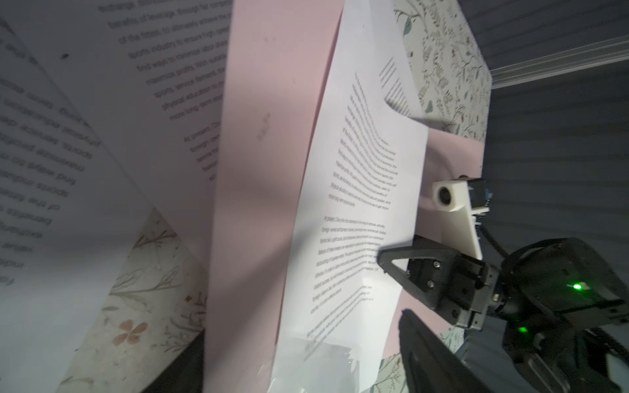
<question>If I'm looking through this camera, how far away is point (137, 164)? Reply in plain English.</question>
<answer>It's about 11.9 cm away.</answer>
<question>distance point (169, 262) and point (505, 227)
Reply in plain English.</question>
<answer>80.2 cm</answer>
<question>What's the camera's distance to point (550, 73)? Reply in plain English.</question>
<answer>That's 58.1 cm.</answer>
